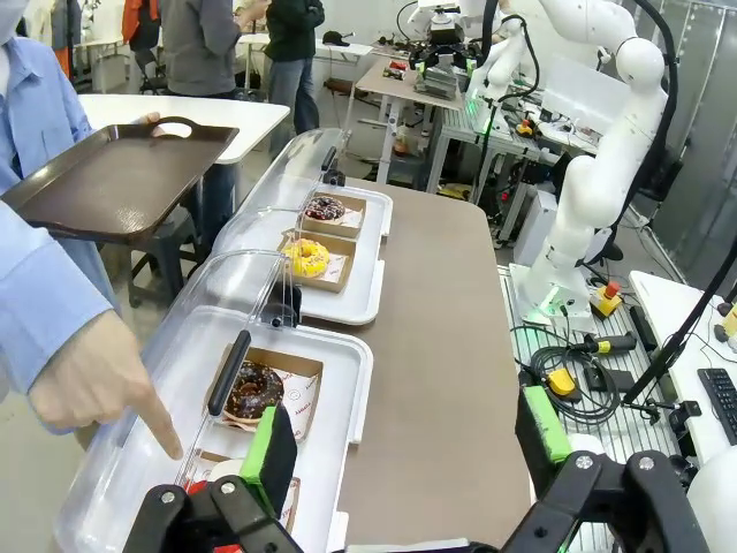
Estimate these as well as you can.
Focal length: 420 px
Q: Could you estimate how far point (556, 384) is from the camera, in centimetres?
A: 81 cm
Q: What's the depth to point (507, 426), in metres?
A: 0.59 m
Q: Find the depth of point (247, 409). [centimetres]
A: 51 cm
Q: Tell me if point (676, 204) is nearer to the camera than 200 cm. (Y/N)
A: N
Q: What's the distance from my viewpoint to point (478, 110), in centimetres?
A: 267 cm
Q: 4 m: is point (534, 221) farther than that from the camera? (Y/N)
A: N
